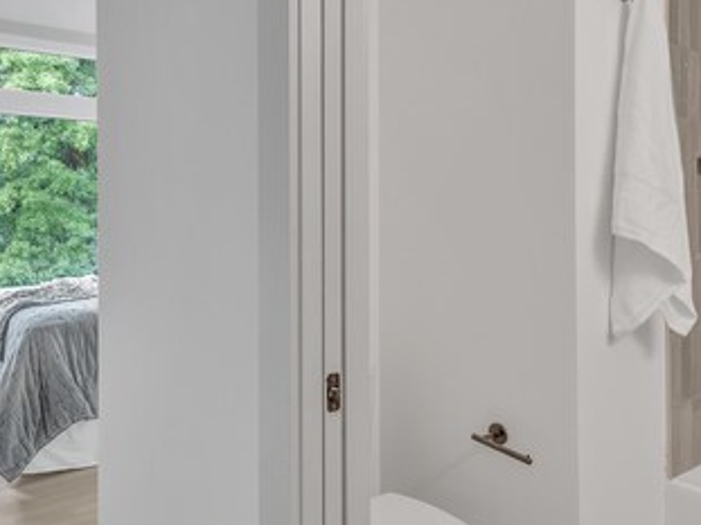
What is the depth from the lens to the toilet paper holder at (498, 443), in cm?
188.5
